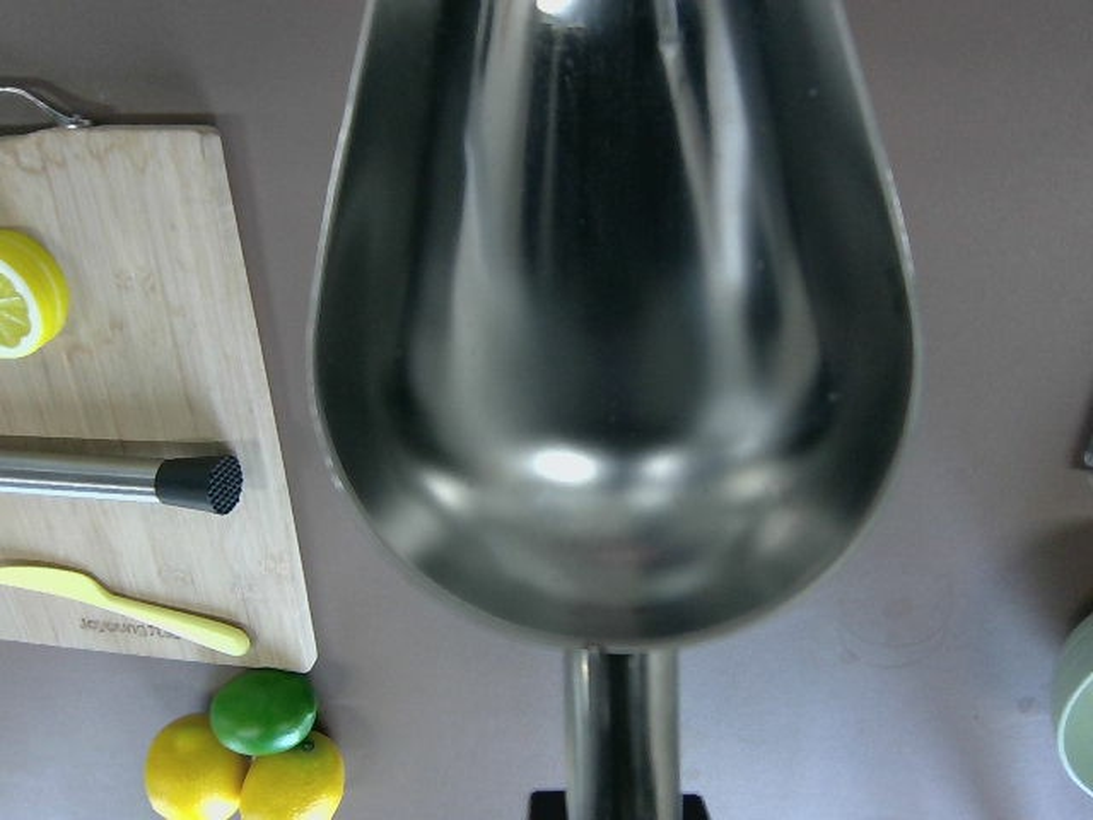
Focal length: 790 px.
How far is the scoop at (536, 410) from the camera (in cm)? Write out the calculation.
Physical span ~ 12.3 cm
Endpoints: (318, 410), (907, 410)
Span in the image = 907 - 318 = 589 px
Distance from the camera = focal length * physical span / span in the image = 790 * 12.3 / 589 = 16.5 cm
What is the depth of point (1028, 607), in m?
0.423
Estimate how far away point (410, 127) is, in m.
0.161
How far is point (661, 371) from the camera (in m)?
0.150
